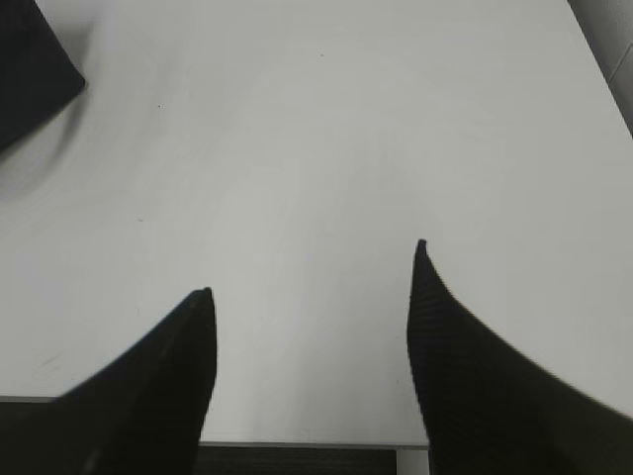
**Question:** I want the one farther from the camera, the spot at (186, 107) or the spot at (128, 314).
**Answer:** the spot at (186, 107)

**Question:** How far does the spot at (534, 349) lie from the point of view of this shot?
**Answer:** 34.0 centimetres

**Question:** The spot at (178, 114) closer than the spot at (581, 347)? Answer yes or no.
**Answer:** no

